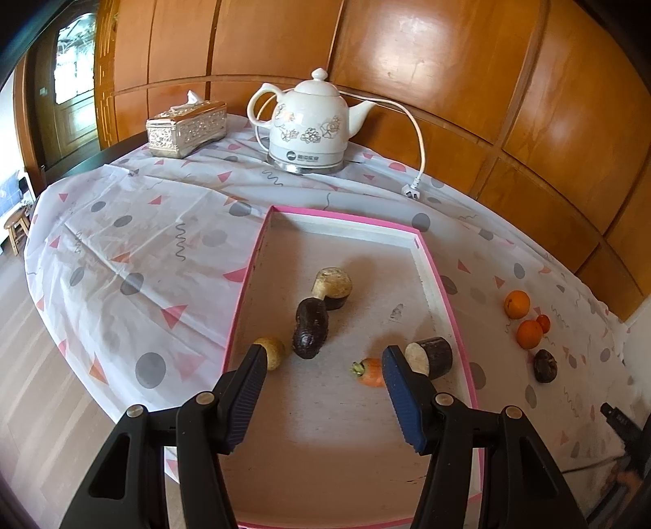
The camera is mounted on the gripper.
### Is pixel (390,376) out past 75 millimetres from the camera?
Yes.

### Checking: how far is the pink-rimmed tray located at (440,293) from my camera right now (millimeters)?
236 millimetres, roughly.

### More than 220 millimetres between the camera and the dark cut cylinder located at (431,357)?
No.

### What is the distance between the camera and the dark avocado located at (311,331) (millimeters)?
Looks like 167 millimetres.

### What's the distance between pixel (128,350) and the pink-rimmed tray located at (440,293) (millimeters)?
Just about 301 millimetres.

### What depth does the camera see the silver tissue box located at (186,127) at (millimeters)?
Depth: 383 millimetres.

### Looking at this photo, what's the depth of the carrot located at (368,370) (millimeters)?
173 millimetres, roughly.

### From the carrot located at (368,370), how far is the dark cut cylinder located at (431,357) (millimeters)?
Roughly 50 millimetres in a straight line.

